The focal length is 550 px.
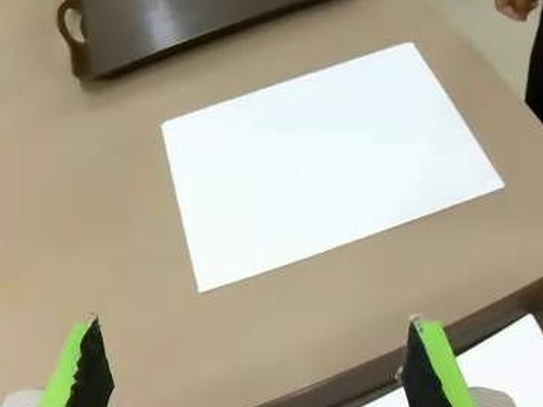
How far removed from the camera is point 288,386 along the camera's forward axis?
0.424 m

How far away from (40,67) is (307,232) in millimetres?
458

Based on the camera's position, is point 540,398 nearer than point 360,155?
Yes

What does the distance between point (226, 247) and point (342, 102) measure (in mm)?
198

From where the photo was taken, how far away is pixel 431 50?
23.02 inches

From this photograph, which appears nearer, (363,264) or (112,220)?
(363,264)

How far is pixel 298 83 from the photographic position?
58.9 centimetres

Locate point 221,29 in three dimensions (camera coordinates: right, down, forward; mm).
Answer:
(-60, -209, 633)

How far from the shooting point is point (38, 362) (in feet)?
1.533

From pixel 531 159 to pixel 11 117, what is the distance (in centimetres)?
61.8

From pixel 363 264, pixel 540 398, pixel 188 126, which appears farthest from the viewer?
pixel 188 126

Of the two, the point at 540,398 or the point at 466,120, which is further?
the point at 466,120

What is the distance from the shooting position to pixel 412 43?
59.5cm

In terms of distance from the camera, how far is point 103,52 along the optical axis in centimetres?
67.2

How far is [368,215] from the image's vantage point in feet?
1.616

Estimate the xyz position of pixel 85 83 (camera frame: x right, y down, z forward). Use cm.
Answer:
(-23.6, -15.0, 65.5)

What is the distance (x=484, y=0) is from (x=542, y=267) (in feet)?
5.586

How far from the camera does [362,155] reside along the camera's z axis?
527 mm

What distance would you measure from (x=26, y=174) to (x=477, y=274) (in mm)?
493

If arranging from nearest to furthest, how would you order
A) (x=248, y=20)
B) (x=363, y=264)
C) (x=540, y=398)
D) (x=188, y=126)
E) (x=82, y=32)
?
(x=540, y=398)
(x=363, y=264)
(x=188, y=126)
(x=248, y=20)
(x=82, y=32)

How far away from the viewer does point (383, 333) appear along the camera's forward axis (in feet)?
1.424

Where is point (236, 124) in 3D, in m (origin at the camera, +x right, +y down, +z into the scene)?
(-0.037, -0.083, 0.574)

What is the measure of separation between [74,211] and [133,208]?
0.069 metres
